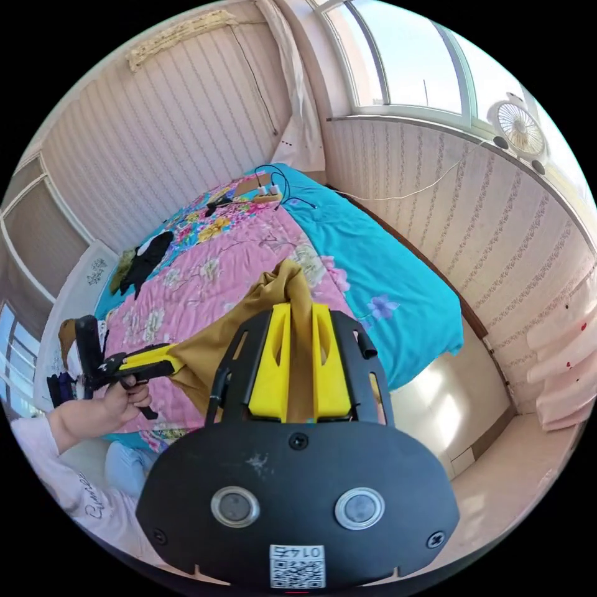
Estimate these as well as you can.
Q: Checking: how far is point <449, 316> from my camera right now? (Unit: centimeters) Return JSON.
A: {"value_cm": 33.1}
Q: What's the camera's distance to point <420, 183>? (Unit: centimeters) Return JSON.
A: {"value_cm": 70.2}
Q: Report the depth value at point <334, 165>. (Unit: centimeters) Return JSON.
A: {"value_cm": 136.3}
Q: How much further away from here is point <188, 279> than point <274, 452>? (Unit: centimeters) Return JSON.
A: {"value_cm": 64.7}
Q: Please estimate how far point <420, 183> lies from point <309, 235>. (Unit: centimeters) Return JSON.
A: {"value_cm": 78.6}
